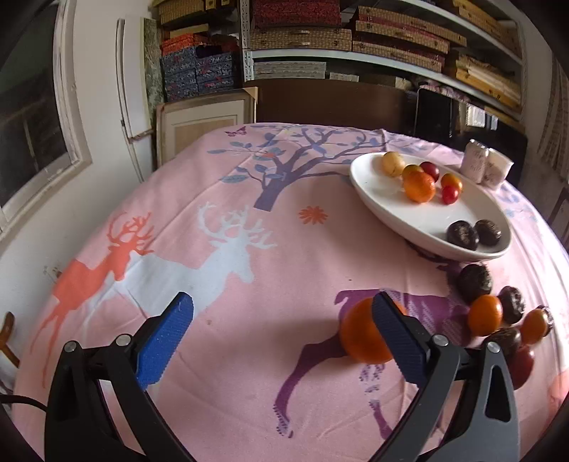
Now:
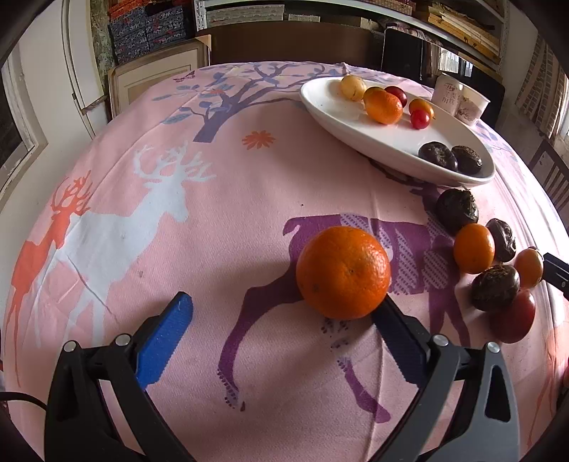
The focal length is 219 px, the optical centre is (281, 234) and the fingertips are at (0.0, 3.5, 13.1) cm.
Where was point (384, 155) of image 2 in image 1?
[417, 238]
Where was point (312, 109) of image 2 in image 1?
[359, 189]
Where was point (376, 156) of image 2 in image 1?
[411, 239]
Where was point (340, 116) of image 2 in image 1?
[381, 195]
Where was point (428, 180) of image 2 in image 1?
[452, 258]
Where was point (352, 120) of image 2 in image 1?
[391, 197]
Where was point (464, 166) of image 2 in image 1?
[485, 239]
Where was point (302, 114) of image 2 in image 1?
[349, 191]
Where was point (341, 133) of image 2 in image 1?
[383, 216]
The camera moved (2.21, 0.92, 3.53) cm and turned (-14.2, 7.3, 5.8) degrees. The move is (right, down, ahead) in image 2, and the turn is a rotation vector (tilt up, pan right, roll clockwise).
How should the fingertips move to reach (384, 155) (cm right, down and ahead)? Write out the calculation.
In image 1: (417, 238)
Lens distortion: too large to triangulate
Depth by eye ≈ 14.7 cm
Right of the camera ≈ 7.9 cm
Down from the camera ≈ -6.0 cm
Offset = (right, down, depth) - fingertips = (7.9, -6.0, 14.7) - (0.0, 3.5, 13.1) = (7.9, -9.5, 1.6) cm
Between the fingers? no
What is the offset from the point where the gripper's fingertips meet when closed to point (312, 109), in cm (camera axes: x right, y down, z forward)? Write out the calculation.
In image 1: (359, 189)
Lens distortion: too large to triangulate
Depth by eye ≈ 17.3 cm
Right of the camera ≈ 2.8 cm
Down from the camera ≈ -11.2 cm
Offset = (right, down, depth) - fingertips = (2.8, -11.2, 17.3) - (0.0, 3.5, 13.1) = (2.8, -14.7, 4.2) cm
Between the fingers? no
